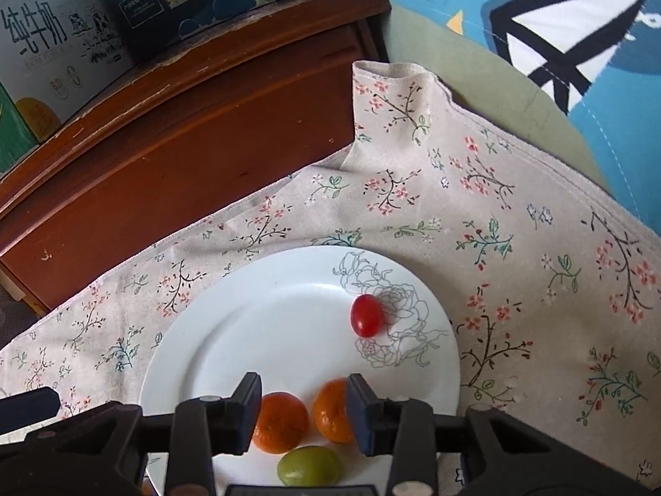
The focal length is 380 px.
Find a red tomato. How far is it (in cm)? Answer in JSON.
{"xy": [366, 310], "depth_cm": 22.0}
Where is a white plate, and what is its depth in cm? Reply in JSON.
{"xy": [275, 319], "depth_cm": 26.1}
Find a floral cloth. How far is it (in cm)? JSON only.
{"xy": [580, 321], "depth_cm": 16.6}
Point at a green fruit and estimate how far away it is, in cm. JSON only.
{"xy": [306, 466], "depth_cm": 16.7}
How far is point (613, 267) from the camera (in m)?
0.13
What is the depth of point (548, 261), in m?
0.19
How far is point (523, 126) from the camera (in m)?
0.16
